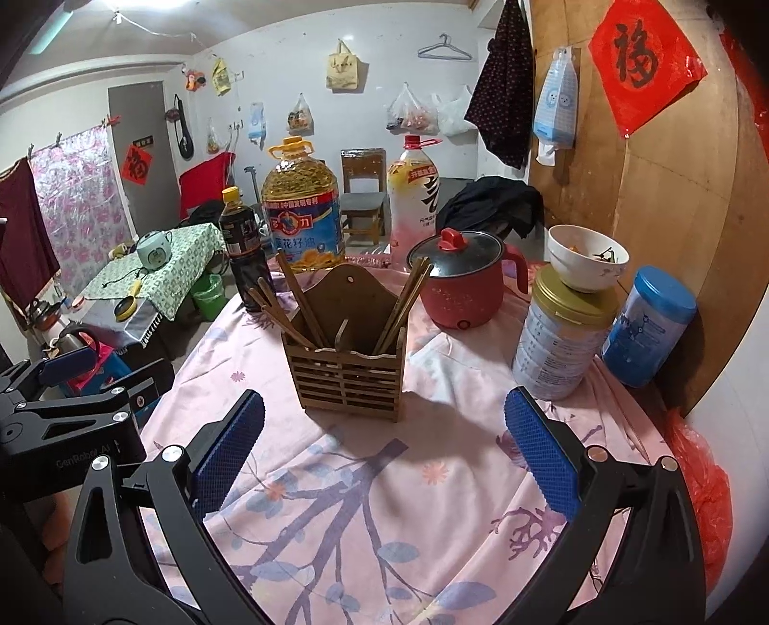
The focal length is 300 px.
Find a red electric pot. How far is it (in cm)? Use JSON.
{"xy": [463, 292], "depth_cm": 45.2}
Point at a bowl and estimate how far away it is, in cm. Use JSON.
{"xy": [586, 274], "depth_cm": 28.4}
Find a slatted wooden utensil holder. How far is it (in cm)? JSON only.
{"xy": [351, 302], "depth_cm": 36.2}
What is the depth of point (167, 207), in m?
2.274
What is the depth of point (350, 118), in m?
2.116
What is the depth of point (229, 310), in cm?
60.5
